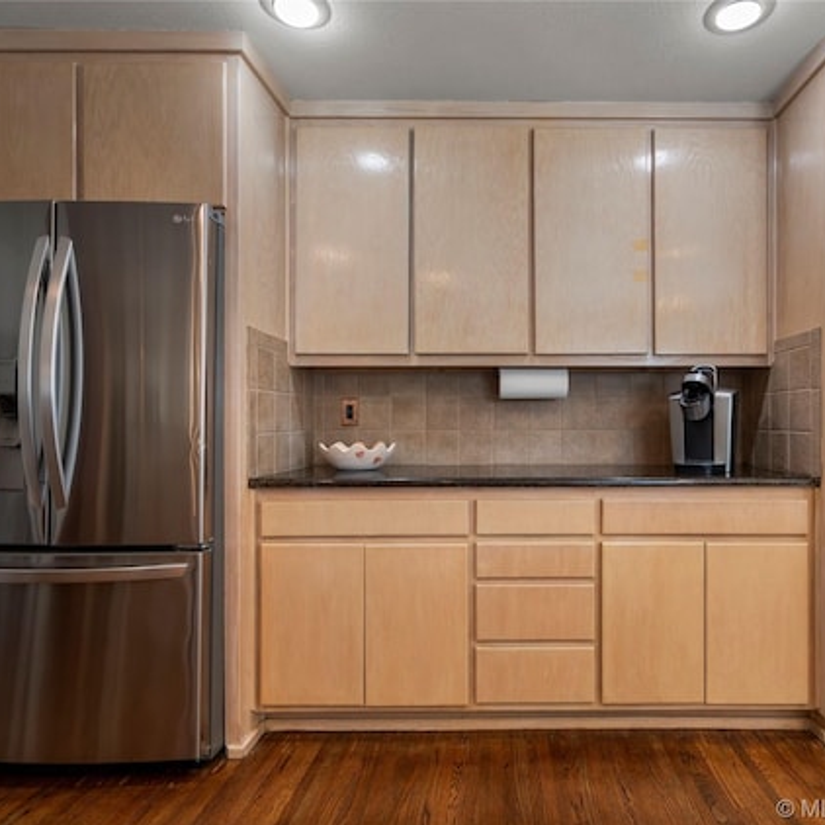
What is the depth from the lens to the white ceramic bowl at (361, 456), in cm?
252.5
